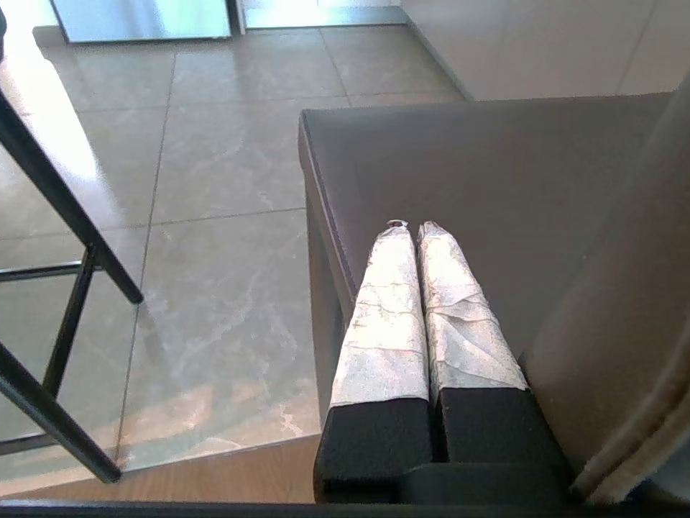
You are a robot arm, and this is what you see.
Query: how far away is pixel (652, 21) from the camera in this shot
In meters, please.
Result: 0.697 meters
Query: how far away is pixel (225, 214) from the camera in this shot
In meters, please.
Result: 1.167 meters
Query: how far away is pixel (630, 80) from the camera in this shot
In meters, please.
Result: 0.758 meters
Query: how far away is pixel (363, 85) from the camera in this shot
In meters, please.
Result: 1.639 meters
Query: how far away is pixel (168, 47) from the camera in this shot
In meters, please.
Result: 1.807 meters
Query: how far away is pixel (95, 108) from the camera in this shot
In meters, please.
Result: 1.501 meters
